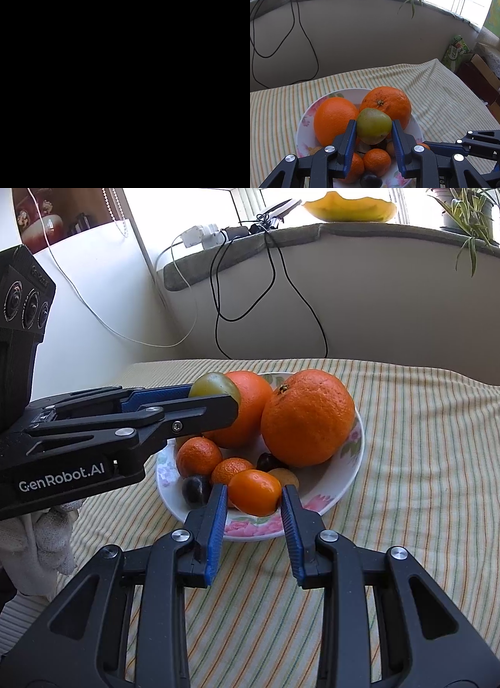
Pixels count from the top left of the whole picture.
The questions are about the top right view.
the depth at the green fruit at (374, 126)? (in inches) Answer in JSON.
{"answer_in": 4.1}
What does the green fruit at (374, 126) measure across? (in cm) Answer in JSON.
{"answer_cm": 3.0}
